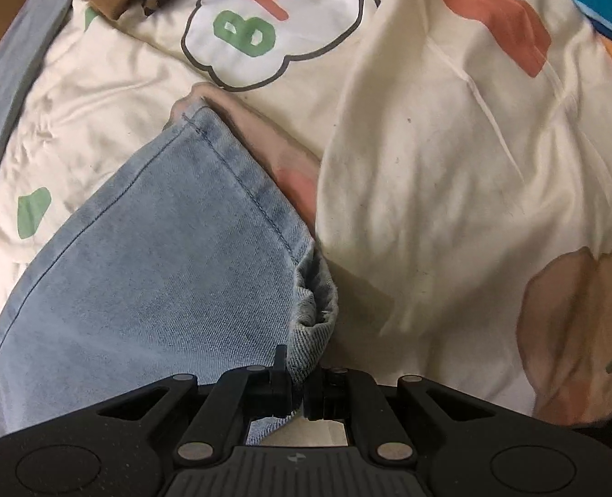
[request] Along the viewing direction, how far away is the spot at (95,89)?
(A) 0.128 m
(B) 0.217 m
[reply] B
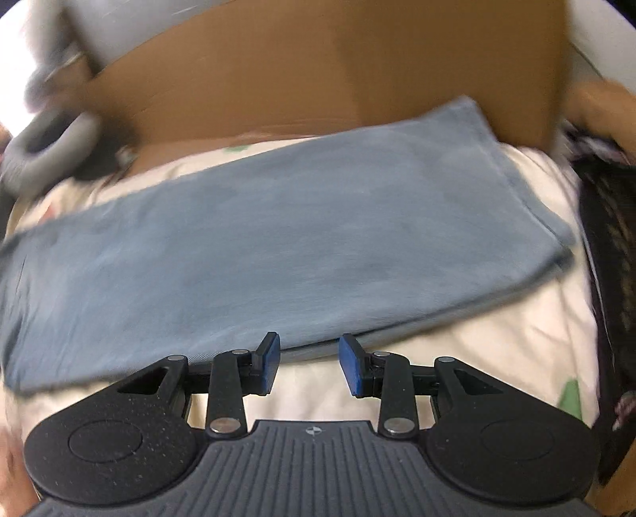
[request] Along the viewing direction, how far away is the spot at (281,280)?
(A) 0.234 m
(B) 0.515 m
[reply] A
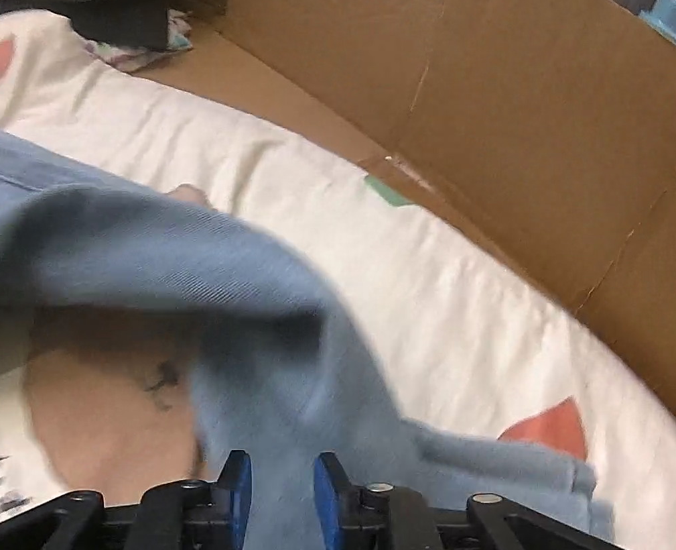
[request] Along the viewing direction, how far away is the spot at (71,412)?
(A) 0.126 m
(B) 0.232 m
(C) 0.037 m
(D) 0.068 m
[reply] B
